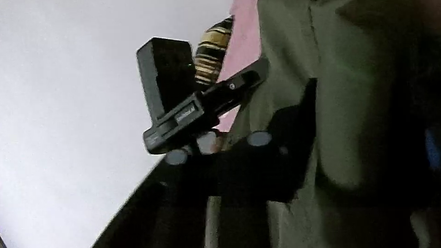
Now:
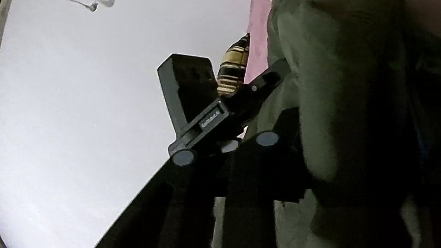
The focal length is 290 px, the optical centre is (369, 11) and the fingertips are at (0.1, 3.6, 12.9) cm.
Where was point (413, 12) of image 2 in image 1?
[429, 18]
